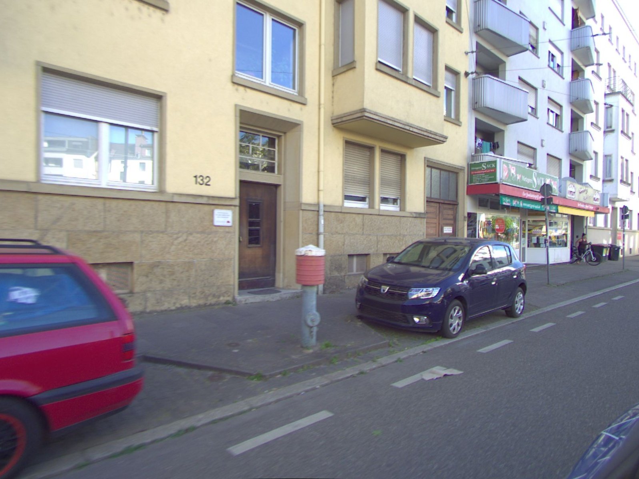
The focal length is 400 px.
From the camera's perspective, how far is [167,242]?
6817mm

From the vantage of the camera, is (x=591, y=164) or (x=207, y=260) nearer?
(x=207, y=260)

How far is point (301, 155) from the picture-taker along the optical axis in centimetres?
897

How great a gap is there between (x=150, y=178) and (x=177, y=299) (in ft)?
7.03

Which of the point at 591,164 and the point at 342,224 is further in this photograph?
the point at 591,164

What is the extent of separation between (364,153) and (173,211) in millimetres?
5702

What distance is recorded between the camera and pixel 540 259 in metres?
20.6

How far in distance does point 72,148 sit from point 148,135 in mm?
1274

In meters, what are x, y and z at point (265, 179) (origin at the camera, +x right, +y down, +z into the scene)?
(-1.22, -1.28, 8.76)

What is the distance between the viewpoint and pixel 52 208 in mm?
5610

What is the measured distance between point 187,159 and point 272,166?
3.02m

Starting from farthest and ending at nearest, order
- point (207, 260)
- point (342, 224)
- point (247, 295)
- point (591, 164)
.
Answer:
point (591, 164), point (342, 224), point (247, 295), point (207, 260)

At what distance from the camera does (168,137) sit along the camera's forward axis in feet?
22.5

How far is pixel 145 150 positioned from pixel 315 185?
3.91 meters

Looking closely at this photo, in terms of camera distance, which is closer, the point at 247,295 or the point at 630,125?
the point at 247,295

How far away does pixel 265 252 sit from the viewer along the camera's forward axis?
29.7 ft

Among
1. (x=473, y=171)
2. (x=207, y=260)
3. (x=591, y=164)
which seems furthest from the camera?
(x=591, y=164)

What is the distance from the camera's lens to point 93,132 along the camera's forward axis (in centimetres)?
624

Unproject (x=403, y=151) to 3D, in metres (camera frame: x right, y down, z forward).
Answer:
(2.48, -2.51, 11.92)

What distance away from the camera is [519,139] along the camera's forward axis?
1764 cm

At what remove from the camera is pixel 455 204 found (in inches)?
561

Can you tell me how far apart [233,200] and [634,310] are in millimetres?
8739

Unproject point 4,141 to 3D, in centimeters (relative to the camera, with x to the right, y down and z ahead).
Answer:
(-437, -131, 523)
